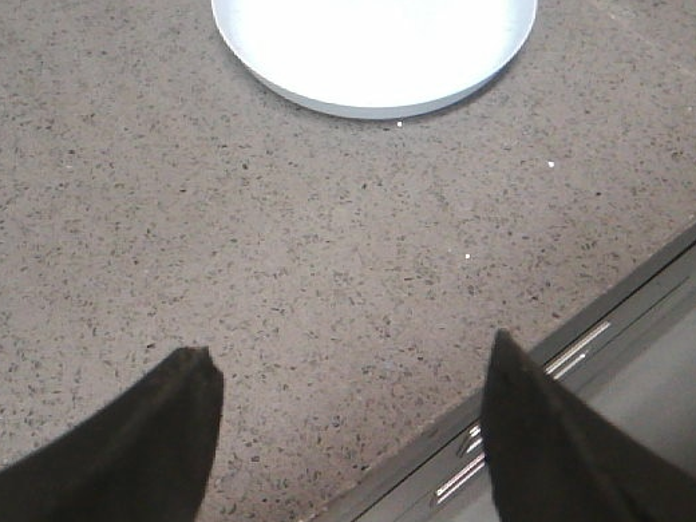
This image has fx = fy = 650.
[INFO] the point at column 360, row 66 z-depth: 0.36 meters.
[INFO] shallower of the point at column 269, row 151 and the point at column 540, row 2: The point at column 269, row 151.
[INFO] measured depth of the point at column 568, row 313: 0.29 meters.
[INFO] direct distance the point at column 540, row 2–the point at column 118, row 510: 0.39 meters.
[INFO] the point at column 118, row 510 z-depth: 0.08 meters.
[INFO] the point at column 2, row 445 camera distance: 0.27 meters.
